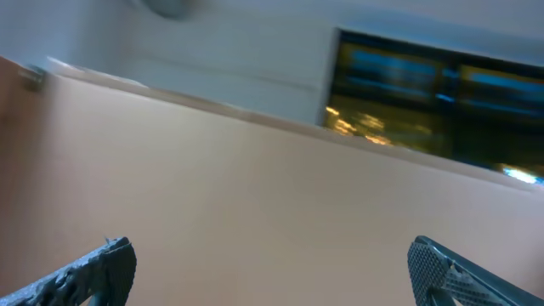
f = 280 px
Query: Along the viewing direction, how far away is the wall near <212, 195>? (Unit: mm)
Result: Roughly 747 mm from the viewpoint.
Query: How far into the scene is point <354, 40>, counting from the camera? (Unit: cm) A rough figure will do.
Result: 268 cm, roughly.
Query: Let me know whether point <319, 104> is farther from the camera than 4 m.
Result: No
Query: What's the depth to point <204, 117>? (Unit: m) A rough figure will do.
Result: It's about 0.77 m away.
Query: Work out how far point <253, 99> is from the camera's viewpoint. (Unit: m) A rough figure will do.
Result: Depth: 2.66 m.
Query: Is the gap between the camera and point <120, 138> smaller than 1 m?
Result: Yes
